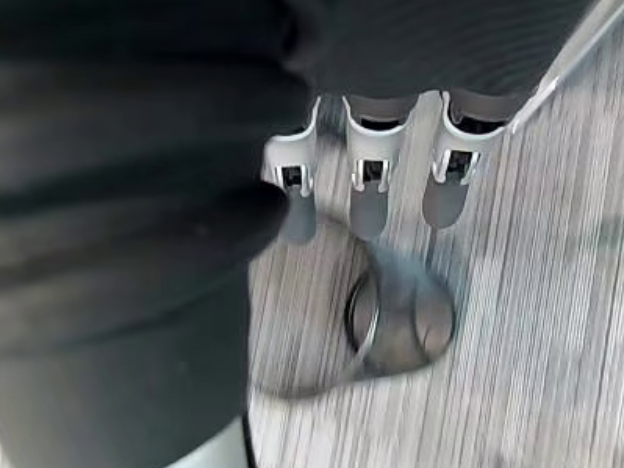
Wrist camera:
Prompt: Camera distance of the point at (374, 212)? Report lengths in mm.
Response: Maybe 171 mm.

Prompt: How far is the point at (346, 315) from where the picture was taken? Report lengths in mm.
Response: Estimated at 691 mm.

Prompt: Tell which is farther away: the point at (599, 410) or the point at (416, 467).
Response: The point at (416, 467), by depth.

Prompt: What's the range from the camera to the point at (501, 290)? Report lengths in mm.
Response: Roughly 588 mm from the viewpoint.

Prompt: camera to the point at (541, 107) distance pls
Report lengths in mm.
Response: That's 595 mm.

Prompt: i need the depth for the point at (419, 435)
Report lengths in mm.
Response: Depth: 617 mm.

